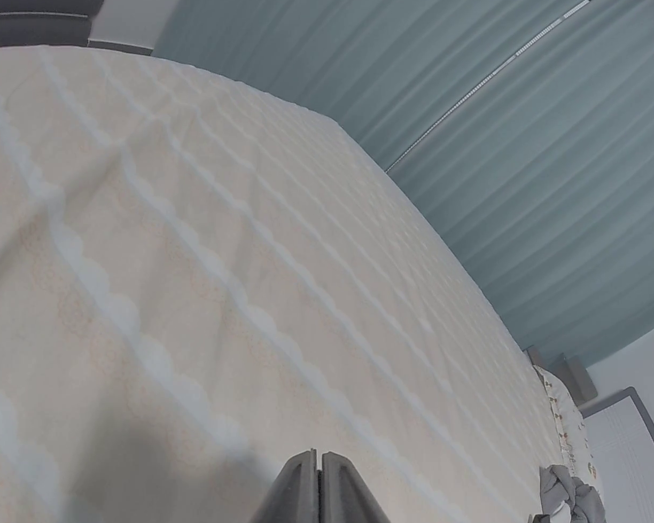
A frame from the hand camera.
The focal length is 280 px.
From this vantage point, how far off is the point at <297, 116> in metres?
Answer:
Around 0.712 m
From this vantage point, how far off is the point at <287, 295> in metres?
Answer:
Around 0.226 m
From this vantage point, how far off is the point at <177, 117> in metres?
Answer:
Around 0.295 m
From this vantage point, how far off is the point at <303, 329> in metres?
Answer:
Around 0.213 m
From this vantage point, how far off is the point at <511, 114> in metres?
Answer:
Around 1.107 m
